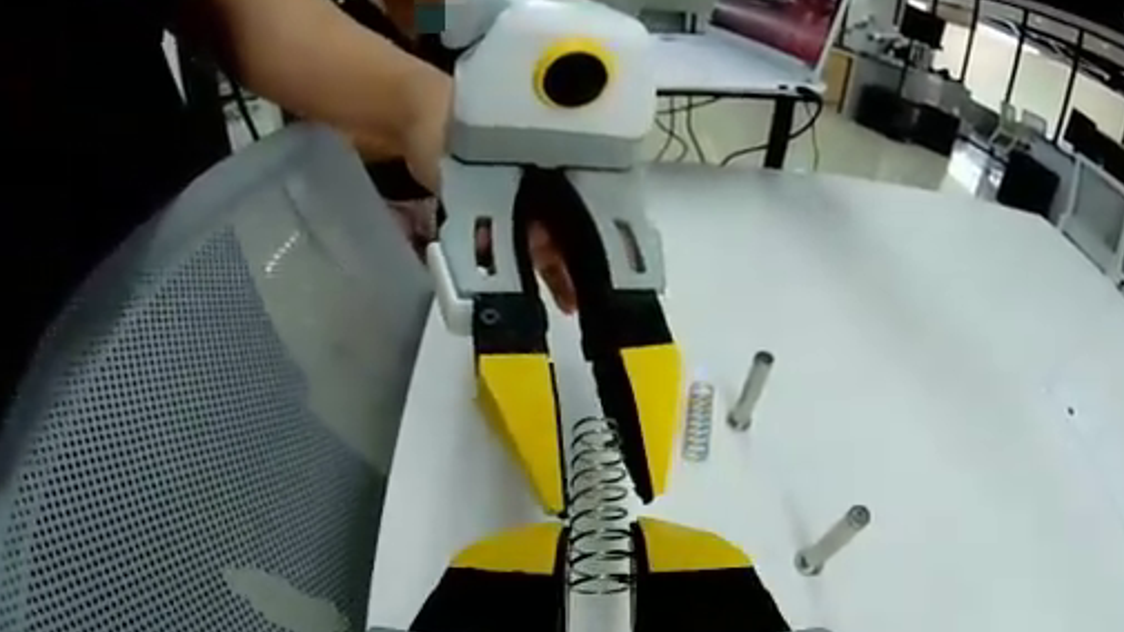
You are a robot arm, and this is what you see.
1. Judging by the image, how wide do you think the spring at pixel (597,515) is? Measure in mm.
roughly 17 mm
